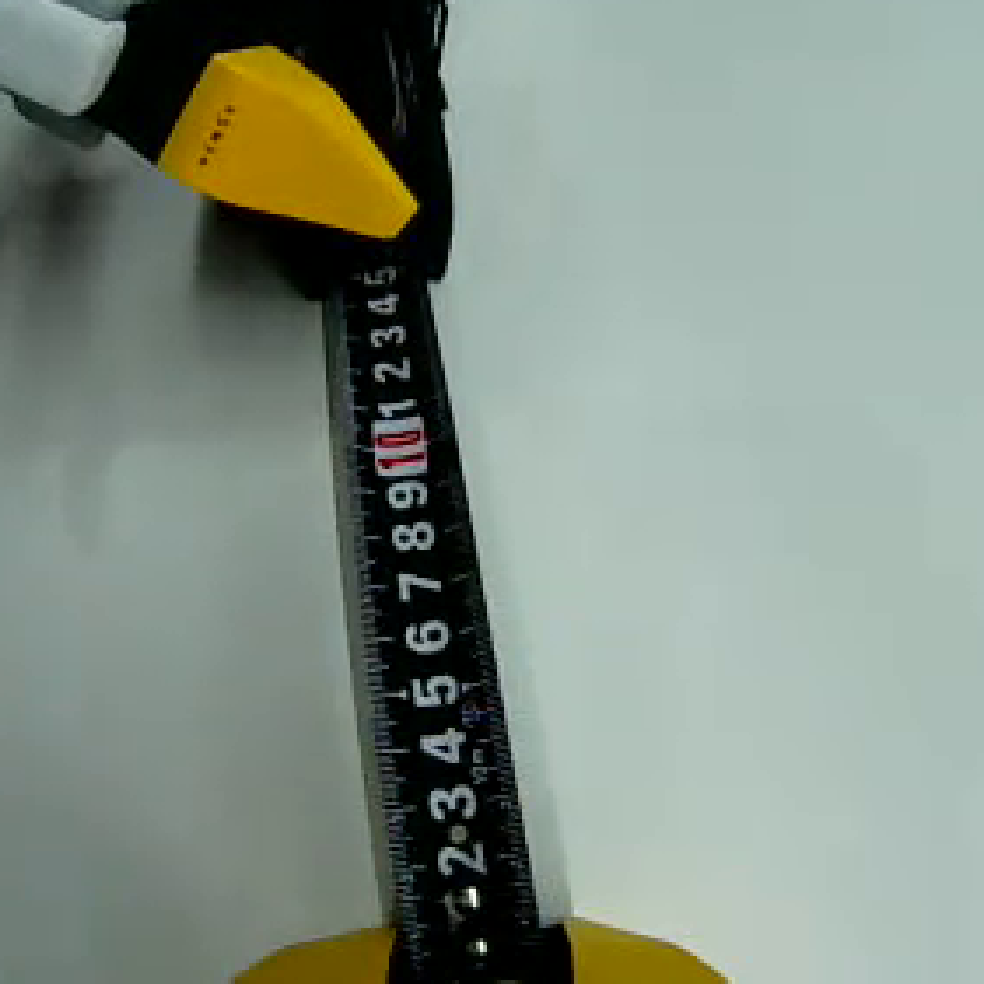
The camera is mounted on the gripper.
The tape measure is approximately 0.9 inches in width.
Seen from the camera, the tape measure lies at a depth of 4.7 inches.
